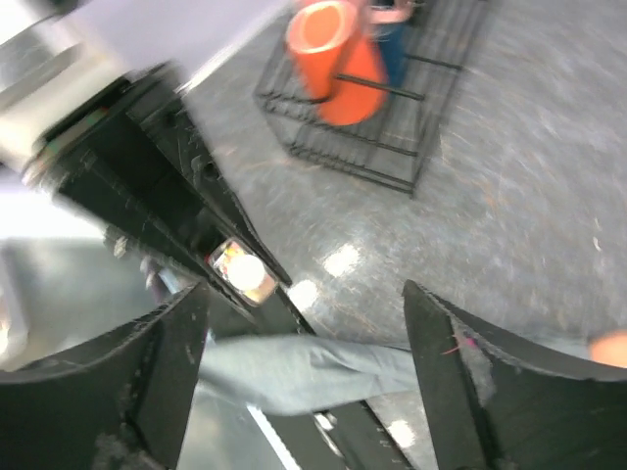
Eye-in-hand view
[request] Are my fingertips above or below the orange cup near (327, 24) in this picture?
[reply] In the picture, the fingertips are below the orange cup near (327, 24).
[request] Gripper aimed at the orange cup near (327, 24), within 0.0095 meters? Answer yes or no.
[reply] No
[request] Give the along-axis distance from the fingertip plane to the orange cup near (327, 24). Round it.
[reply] About 0.29 meters, forward only.
